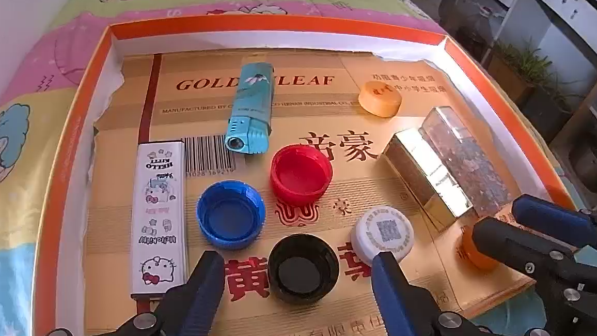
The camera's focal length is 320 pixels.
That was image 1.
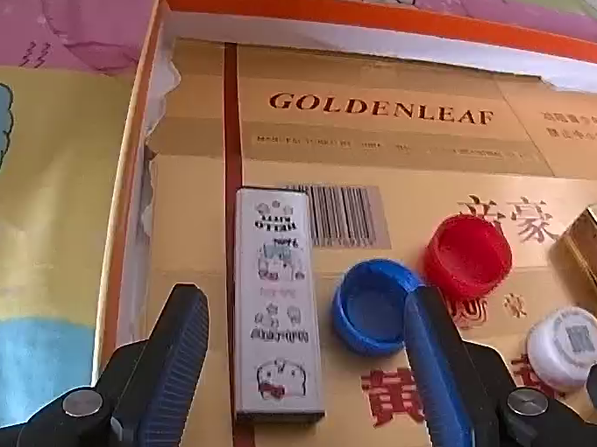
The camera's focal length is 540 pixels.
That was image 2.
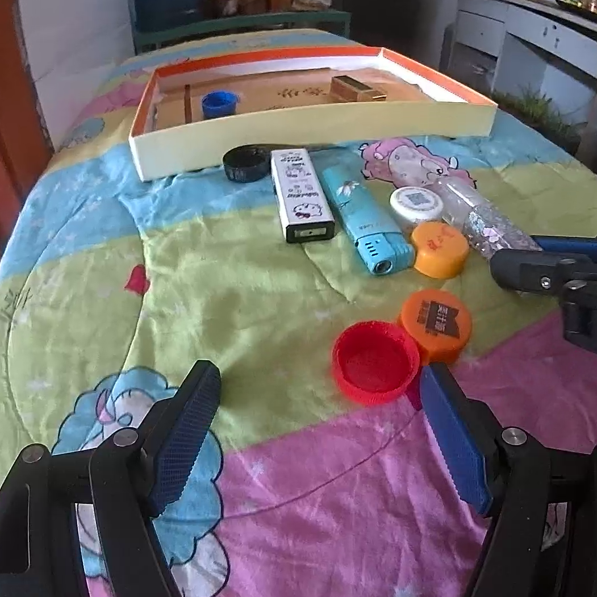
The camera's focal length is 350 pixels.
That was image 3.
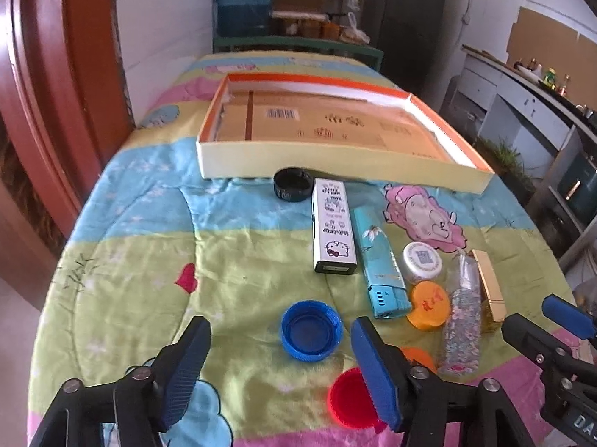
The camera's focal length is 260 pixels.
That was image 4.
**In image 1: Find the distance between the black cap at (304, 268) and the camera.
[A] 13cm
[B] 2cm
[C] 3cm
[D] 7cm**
A

